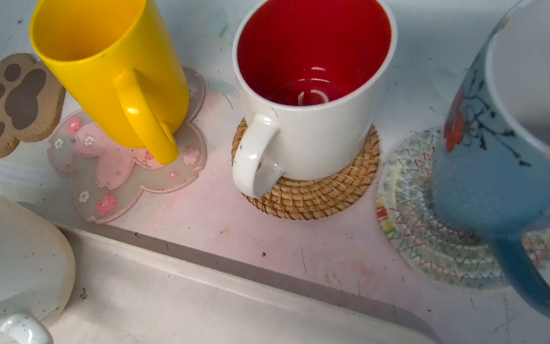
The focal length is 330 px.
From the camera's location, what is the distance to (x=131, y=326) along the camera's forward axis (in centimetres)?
21.0

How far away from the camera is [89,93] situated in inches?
7.93

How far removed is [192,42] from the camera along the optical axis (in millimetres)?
328

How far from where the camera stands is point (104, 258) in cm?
23.3

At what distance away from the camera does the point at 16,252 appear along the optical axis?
163 mm

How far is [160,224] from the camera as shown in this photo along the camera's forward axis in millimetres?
246

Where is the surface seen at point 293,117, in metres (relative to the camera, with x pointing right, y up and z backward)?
(0.008, 0.025, -0.181)

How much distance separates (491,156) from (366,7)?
10.5 centimetres

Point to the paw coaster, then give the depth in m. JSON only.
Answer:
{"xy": [10, 104], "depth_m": 0.306}

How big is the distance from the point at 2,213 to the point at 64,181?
11.2 cm

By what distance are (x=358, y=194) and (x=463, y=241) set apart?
66 mm

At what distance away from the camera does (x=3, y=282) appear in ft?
0.502

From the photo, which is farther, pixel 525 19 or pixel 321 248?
pixel 321 248

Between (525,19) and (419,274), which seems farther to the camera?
(419,274)

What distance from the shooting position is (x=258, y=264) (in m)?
0.230

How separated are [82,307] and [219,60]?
232 millimetres

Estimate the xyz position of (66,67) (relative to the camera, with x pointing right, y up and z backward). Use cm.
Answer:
(-12.4, 5.8, -18.4)
